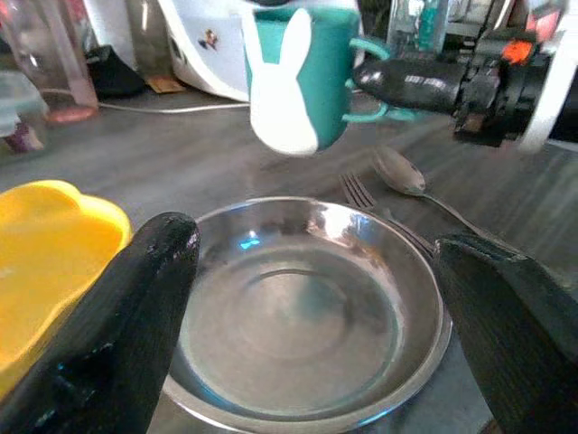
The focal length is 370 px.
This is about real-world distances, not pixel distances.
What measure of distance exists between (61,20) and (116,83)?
0.11 meters

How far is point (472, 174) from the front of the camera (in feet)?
1.21

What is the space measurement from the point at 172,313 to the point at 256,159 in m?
0.31

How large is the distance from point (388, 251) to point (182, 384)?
0.471 feet

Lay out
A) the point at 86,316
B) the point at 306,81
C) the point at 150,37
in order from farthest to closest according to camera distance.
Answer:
the point at 150,37 > the point at 306,81 > the point at 86,316

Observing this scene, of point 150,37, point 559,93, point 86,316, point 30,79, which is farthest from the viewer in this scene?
point 150,37

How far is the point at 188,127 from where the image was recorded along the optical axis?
0.46 m

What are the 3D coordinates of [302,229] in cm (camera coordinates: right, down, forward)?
(0.7, 0.9, 26.0)

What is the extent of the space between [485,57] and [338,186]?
0.17 m

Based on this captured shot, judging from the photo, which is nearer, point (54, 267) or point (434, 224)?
point (54, 267)

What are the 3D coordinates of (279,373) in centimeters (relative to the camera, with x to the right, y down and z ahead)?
(-0.7, 8.0, 18.6)

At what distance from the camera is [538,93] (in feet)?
0.56

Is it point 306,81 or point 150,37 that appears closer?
point 306,81

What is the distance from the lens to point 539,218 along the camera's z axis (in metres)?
0.31

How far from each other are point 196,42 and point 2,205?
330 mm

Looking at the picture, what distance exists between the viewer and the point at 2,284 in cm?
19.8

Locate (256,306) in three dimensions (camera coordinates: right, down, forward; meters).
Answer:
(-0.022, 0.054, 0.220)

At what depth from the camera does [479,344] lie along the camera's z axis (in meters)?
0.08

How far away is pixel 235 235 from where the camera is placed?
250mm

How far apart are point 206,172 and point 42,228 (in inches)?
6.64

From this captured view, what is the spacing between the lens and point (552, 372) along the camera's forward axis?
6.0 centimetres

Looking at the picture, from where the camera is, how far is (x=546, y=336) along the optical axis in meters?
0.06

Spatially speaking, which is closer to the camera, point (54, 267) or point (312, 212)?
point (54, 267)
